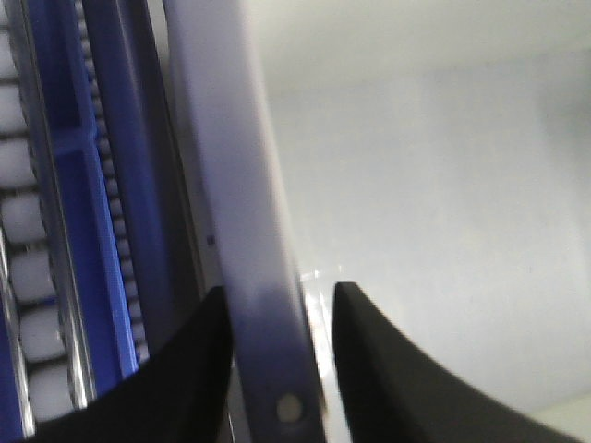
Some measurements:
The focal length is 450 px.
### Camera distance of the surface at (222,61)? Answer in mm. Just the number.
99

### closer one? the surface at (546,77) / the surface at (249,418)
surface at (249,418)

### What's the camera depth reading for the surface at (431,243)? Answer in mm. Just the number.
321

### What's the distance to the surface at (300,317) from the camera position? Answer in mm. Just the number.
99

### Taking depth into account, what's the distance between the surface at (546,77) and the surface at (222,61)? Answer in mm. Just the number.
336

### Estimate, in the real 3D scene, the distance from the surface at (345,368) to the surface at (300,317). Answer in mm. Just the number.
27

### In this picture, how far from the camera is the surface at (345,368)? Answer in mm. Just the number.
116

